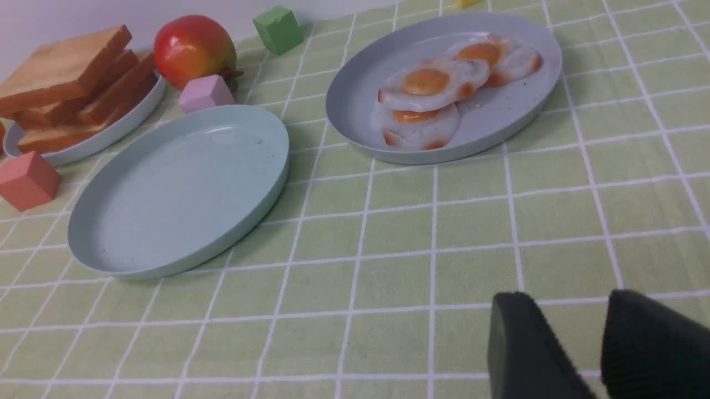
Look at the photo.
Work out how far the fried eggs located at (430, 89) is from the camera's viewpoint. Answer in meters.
About 0.383 m.
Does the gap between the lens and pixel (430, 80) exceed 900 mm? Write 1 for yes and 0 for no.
0
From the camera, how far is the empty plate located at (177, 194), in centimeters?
Depth: 41.8 cm.
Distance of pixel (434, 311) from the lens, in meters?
That's 0.275 m.
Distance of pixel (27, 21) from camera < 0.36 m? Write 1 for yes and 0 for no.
0
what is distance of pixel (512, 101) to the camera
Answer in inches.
Depth: 14.8 in.
